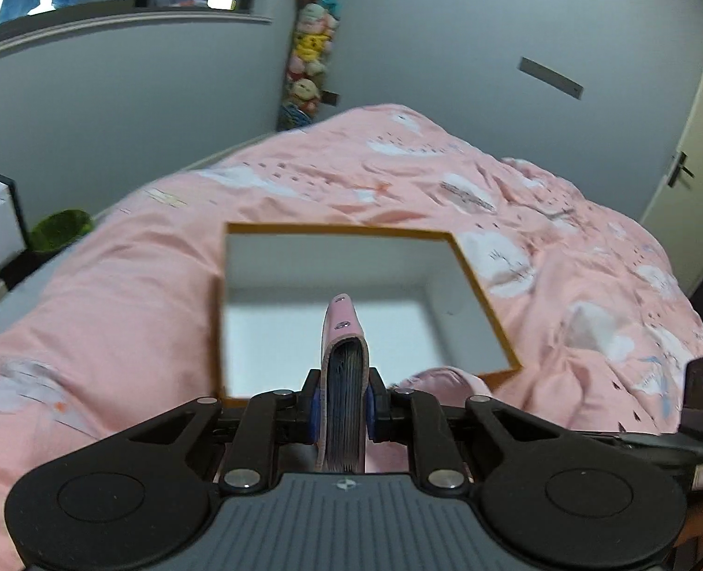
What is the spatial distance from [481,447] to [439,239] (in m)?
0.401

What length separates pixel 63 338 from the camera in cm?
22.2

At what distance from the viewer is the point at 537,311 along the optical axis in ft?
1.408

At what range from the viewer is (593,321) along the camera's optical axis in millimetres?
413

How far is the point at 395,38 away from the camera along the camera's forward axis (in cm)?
180.5

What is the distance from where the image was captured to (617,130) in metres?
1.525

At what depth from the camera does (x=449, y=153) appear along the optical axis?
1029mm

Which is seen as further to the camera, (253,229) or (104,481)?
(253,229)

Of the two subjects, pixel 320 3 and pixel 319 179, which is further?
pixel 320 3

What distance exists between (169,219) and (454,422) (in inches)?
17.32

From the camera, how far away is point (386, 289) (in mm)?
508

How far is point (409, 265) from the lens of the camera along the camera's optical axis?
1.594 ft

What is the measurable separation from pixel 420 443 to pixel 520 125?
229.6cm

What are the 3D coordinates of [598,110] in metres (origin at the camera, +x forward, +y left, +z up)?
(1.523, -1.531, 1.095)

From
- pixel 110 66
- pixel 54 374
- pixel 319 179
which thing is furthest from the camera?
pixel 110 66

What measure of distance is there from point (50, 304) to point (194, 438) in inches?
12.25

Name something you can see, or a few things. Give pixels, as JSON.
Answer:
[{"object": "bed", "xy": [553, 244]}]

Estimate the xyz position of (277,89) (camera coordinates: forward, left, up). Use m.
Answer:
(2.041, 0.497, 1.337)
